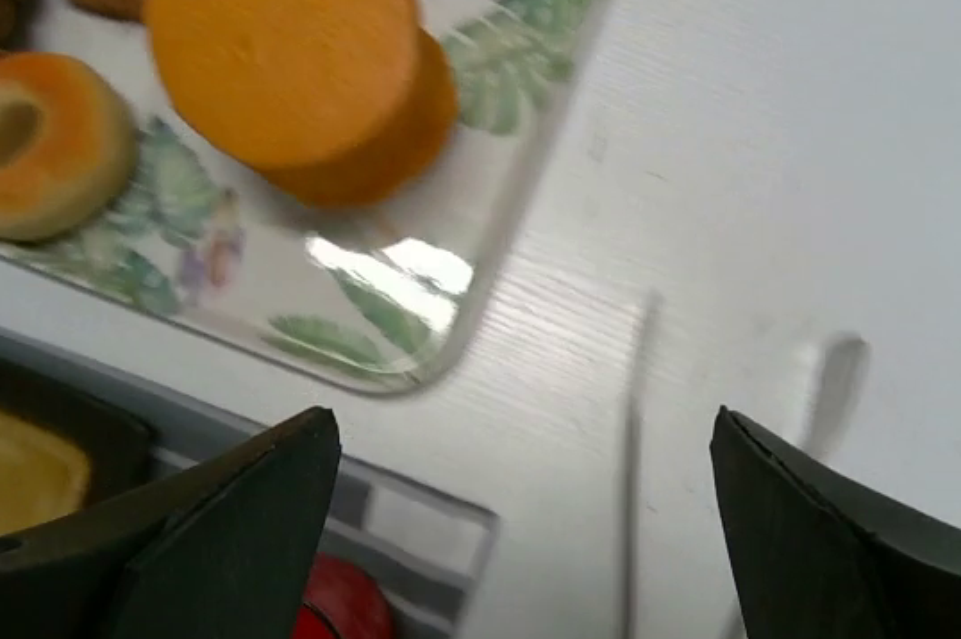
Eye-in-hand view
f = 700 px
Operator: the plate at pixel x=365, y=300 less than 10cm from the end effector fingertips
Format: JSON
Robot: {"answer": false}
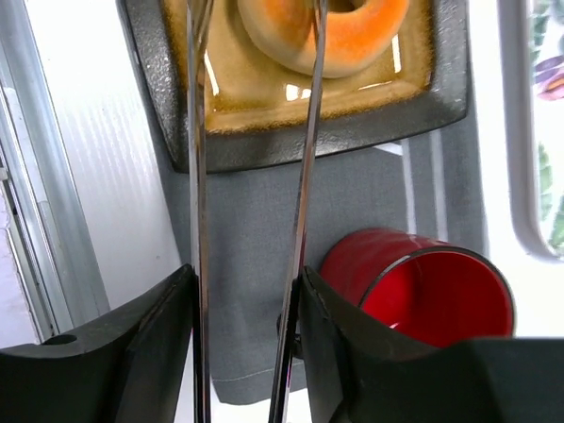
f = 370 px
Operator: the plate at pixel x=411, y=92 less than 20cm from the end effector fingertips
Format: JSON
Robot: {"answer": true}
